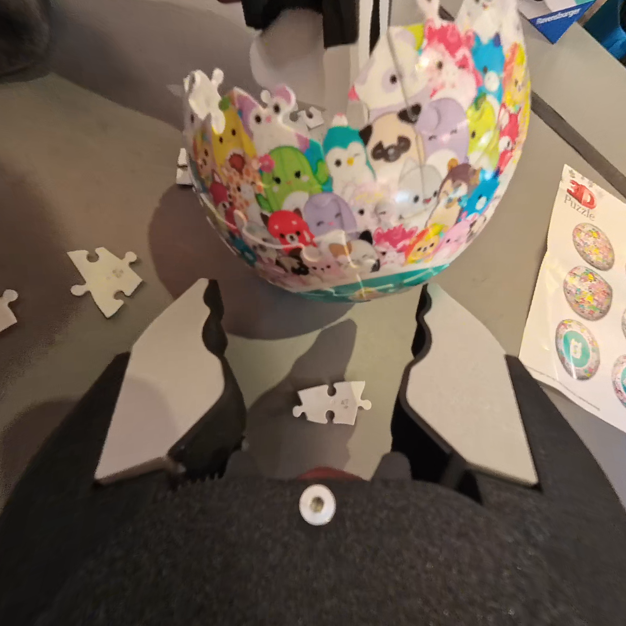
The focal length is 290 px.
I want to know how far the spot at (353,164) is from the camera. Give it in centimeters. 7.1 centimeters from the camera.
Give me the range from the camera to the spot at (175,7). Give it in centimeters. Looks like 20.6 centimeters.
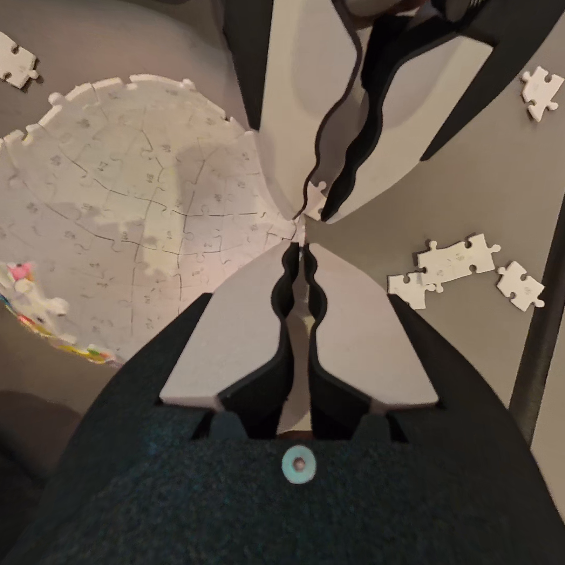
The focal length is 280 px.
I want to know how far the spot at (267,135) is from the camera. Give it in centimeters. 10.0 centimeters from the camera.
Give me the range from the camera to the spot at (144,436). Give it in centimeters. Looks like 6.0 centimeters.
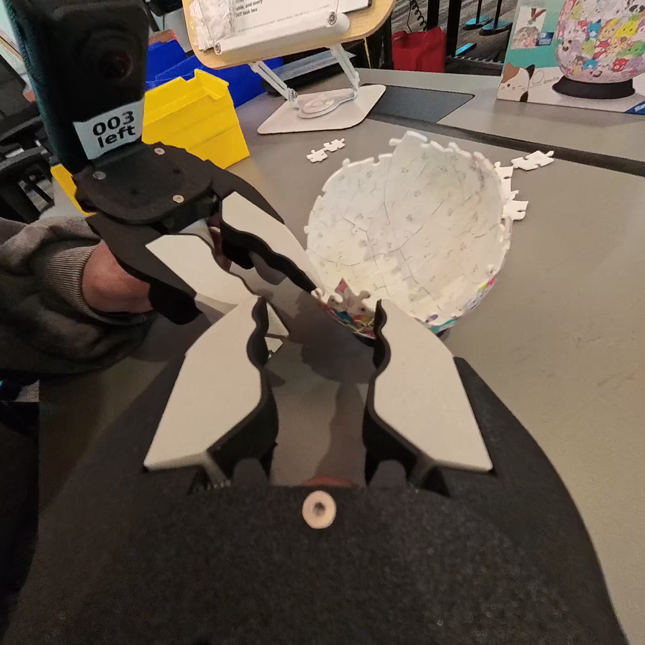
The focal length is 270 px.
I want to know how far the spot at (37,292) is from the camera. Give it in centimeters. 23.2 centimeters from the camera.
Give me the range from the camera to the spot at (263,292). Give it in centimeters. Looks like 28.7 centimeters.
